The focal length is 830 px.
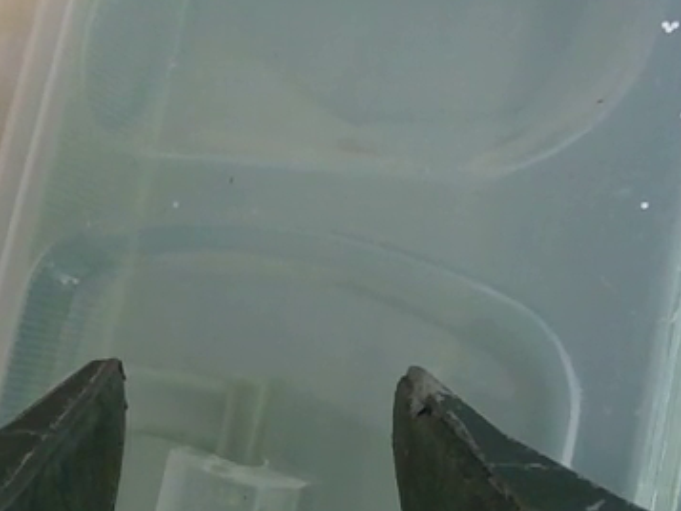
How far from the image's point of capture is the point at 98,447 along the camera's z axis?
0.12 metres

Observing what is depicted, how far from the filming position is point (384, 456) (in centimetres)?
15.3

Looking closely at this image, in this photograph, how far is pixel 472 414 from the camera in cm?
11.9

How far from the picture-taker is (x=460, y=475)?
0.335ft

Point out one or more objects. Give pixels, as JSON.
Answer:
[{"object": "translucent lid", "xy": [388, 147]}]

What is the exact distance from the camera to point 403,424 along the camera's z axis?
0.457ft
